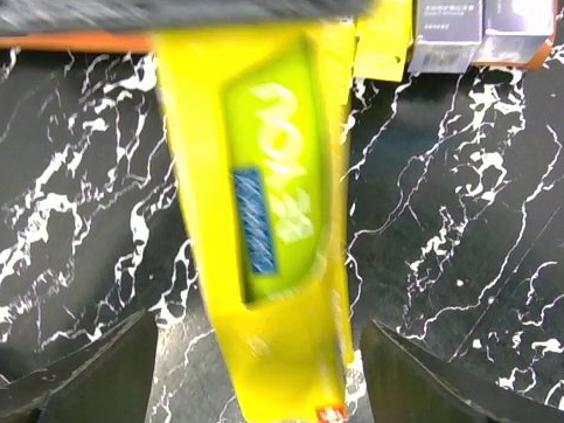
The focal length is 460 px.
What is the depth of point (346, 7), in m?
0.09
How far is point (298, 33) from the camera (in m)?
0.10
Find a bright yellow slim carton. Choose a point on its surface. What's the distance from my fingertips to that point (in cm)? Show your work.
Where the fingertips would meet: pixel (253, 332), depth ~ 14.9 cm
Bright yellow slim carton: pixel (252, 97), depth ~ 10.5 cm
Ahead = object depth - fingertip depth = 10.5 - 14.9 = -4.4 cm
Right of the fingertips ~ 0.0 cm
Down from the fingertips ~ -6.0 cm
Straight-line distance = sqrt(ahead**2 + right**2 + down**2) = sqrt((-4.4)**2 + 0.0**2 + (-6.0)**2) = 7.4 cm
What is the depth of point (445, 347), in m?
0.36
